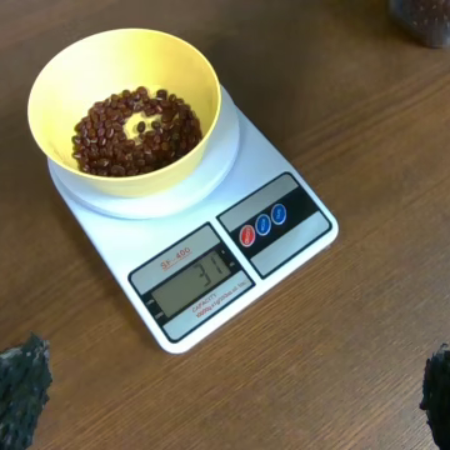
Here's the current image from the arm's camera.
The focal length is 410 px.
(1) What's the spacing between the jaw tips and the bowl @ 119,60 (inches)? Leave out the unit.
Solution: 10.3
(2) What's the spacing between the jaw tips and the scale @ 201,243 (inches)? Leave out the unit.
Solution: 7.6
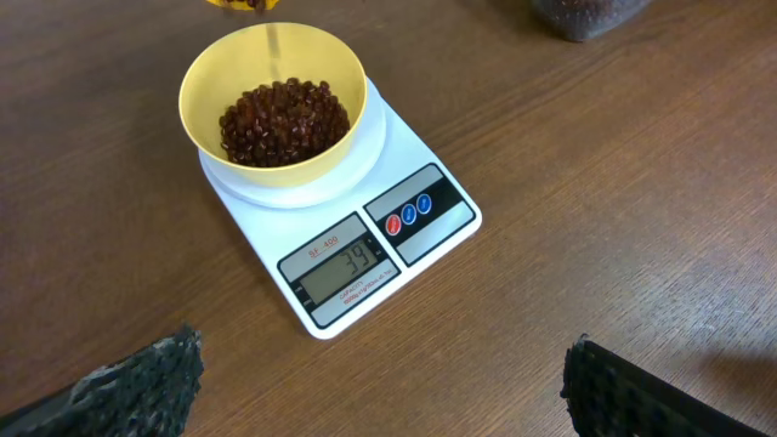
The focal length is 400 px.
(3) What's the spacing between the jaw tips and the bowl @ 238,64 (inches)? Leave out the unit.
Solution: 10.3
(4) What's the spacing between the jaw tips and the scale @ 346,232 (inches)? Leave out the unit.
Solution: 7.6
